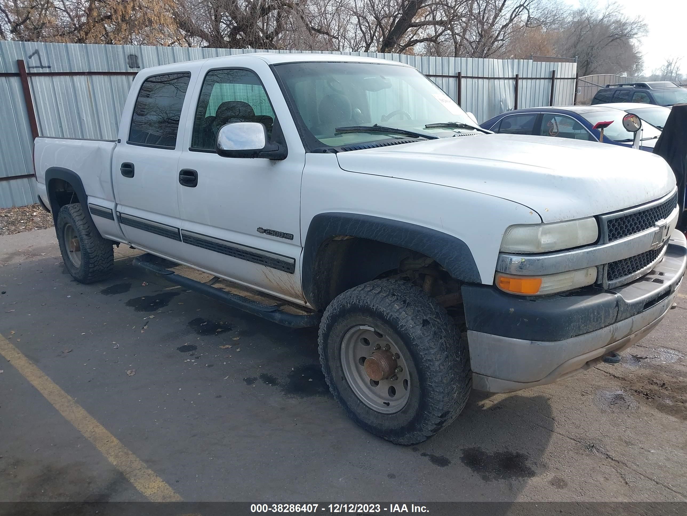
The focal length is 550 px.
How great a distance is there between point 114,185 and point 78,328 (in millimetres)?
1300

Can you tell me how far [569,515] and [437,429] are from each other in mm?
691

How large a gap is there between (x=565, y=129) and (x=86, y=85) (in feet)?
27.0

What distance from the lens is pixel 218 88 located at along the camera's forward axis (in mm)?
3982

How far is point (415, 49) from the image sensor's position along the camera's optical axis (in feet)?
75.2

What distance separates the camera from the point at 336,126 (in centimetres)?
347

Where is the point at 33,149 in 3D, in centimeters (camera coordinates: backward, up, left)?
(-650, 127, 364)

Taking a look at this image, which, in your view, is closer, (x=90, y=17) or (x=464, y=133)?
(x=464, y=133)

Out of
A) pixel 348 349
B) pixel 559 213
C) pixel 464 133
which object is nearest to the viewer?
pixel 559 213

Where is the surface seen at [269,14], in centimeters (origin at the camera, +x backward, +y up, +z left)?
(-1572, 691, 209)

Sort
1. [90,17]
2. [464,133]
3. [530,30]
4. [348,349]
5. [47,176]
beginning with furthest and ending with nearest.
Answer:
[530,30] > [90,17] > [47,176] > [464,133] > [348,349]

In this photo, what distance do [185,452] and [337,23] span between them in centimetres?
1687

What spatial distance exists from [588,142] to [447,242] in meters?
1.71

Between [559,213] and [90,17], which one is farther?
[90,17]

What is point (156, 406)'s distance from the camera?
3.54 meters

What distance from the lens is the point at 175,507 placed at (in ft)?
8.62

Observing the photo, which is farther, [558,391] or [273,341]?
[273,341]

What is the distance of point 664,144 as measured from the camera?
5070 mm

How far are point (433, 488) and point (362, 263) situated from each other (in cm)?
133

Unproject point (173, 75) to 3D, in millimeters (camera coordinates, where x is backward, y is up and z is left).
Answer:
(-4434, 1454, 1363)

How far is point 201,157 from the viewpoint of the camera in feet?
12.9

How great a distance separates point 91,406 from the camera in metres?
3.57

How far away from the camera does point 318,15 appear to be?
662 inches
